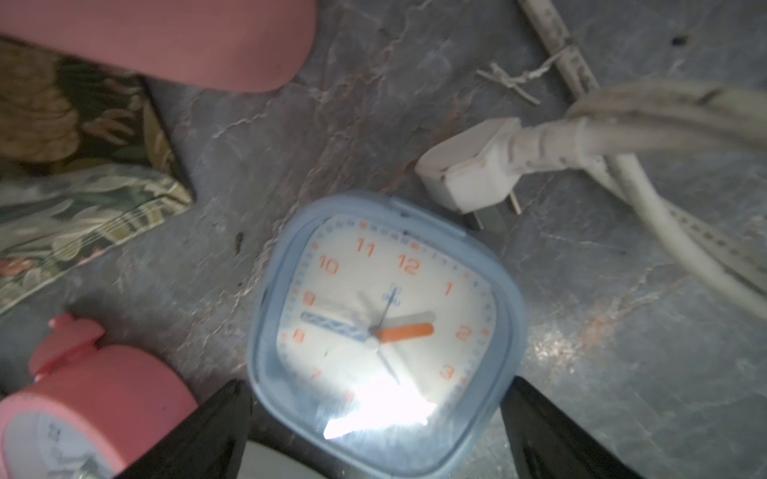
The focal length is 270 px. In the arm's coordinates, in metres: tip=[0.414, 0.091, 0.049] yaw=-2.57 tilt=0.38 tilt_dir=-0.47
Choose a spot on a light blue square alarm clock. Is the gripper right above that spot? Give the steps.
Light blue square alarm clock: at (347, 378)
Where the gripper would land: (378, 386)
Gap right in the picture ≈ -0.012 m
Gap up in the picture ≈ 0.002 m
Picture right, in the arm's axes = (cos(yaw), sin(yaw)) = (cos(-2.57), sin(-2.57)) = (-0.841, -0.541)
Picture up, in the arm's axes = (-sin(yaw), cos(yaw)) = (0.541, -0.841)
Move = gap right × picture right + gap up × picture up = -0.012 × (-0.841, -0.541) + 0.002 × (0.541, -0.841) = (0.011, 0.005) m
Goal = tip + move = (0.414, 0.091) + (0.011, 0.005) = (0.425, 0.096) m
Distance to move = √(0.011² + 0.005²) = 0.012 m
Lined up (within 0.02 m)? 0.012 < 0.02, so yes
